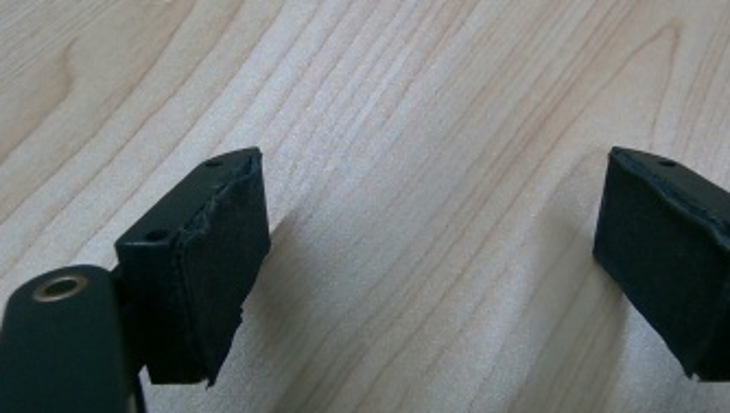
The surface at (287, 171) — depth? Don't use digits. Answer: One hundred twelve millimetres
Let me know the depth of the surface at (444, 348). Don't use digits. Answer: Ninety-five millimetres
distance from camera to the surface at (488, 324)? Don't use digits. Answer: Ninety-six millimetres
Which one is more in the foreground, the surface at (230, 123) or the surface at (261, 239)? Answer: The surface at (261, 239)
